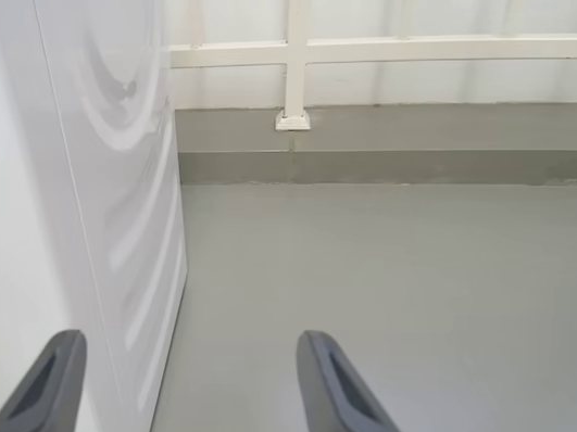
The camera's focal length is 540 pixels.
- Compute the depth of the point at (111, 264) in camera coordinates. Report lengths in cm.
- around 42.2 centimetres
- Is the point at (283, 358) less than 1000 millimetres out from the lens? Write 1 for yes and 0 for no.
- 1
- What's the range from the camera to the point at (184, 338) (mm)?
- around 706 millimetres
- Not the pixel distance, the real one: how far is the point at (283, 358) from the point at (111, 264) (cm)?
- around 33.0 centimetres
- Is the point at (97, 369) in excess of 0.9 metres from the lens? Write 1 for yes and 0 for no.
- 0
